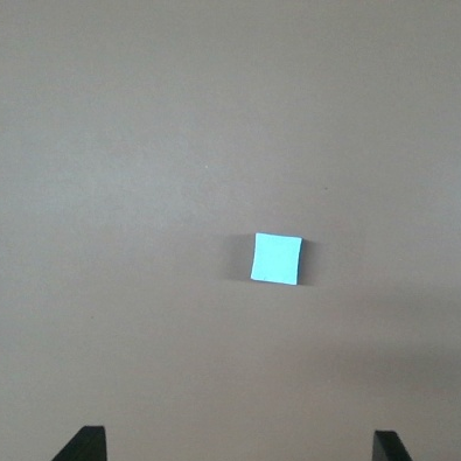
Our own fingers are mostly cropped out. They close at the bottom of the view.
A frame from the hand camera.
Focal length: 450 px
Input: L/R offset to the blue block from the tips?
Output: Right by 2.0cm.
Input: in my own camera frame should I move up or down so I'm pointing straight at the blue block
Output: Up.
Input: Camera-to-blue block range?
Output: 57.8cm.
